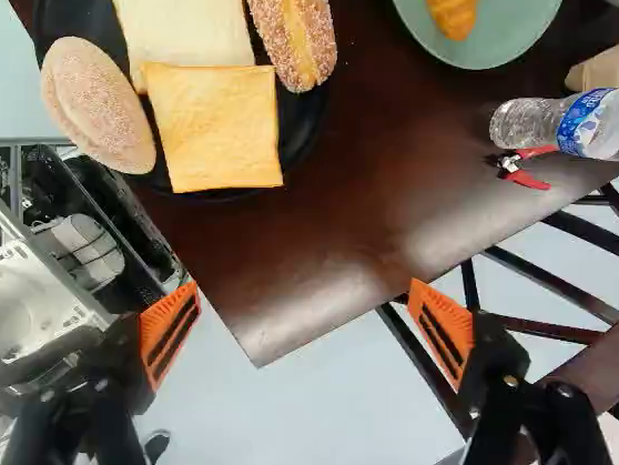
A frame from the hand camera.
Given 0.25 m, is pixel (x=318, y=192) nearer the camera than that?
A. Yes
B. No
B.
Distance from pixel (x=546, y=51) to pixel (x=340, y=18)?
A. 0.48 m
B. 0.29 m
B.
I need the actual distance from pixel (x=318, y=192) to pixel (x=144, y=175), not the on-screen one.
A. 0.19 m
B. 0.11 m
A.
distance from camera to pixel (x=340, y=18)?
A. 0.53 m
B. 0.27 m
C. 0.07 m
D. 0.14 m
B.
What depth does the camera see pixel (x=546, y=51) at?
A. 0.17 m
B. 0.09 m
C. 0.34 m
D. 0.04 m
C.
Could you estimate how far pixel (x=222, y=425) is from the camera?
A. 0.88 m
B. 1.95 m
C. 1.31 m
C.
